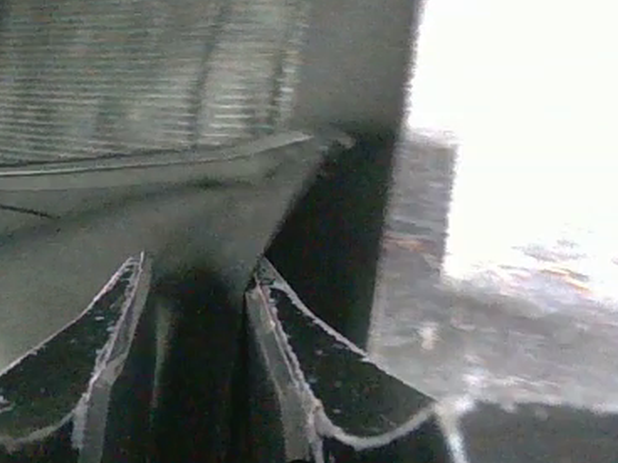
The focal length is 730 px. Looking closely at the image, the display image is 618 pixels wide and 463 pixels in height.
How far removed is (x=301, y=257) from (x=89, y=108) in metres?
0.076

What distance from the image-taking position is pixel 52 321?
17.2 centimetres

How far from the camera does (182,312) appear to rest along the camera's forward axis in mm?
158

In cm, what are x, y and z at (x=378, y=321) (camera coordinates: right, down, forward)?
(1.4, 1.9, 15.6)

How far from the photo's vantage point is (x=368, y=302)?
0.156 m

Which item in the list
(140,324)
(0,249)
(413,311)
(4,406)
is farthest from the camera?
(0,249)

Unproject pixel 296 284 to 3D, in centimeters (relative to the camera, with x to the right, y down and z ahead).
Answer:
(-0.3, 1.1, 16.0)

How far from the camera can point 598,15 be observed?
0.138 meters

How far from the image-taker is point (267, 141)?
0.162 m

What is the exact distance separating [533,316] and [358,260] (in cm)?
3.5

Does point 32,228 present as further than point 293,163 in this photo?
Yes

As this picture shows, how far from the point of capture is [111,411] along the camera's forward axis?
0.284 ft

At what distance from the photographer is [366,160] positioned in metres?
0.155

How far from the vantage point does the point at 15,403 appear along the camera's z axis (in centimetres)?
7.3

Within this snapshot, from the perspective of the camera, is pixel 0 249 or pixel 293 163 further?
pixel 0 249

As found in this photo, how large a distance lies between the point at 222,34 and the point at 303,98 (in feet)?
0.092

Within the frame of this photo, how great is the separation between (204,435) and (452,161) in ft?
0.254

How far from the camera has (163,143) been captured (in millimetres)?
179

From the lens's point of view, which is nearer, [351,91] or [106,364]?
[106,364]

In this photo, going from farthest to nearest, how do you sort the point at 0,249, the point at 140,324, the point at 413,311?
the point at 0,249 → the point at 413,311 → the point at 140,324

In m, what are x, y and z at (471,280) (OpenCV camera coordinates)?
(0.031, 0.009, 0.148)

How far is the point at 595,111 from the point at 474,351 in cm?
5.0

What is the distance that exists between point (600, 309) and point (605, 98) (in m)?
0.038
